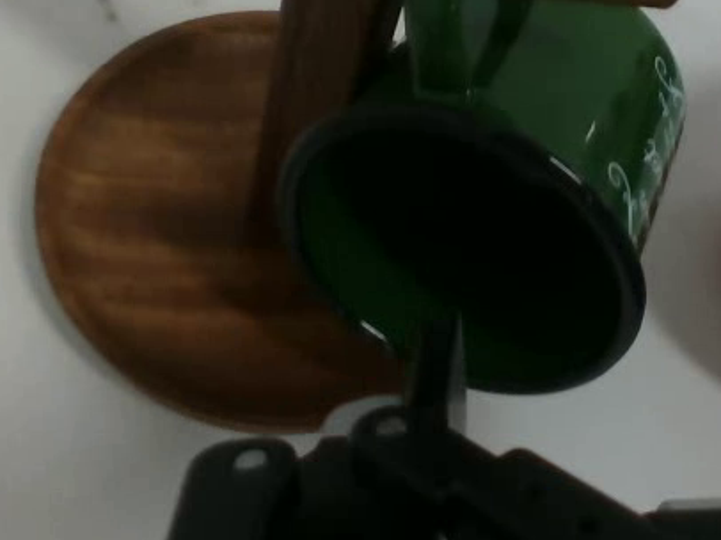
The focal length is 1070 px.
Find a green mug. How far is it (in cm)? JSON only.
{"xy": [485, 187], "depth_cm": 31.0}
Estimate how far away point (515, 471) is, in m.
0.120
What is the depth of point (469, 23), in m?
0.240
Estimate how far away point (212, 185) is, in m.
0.335
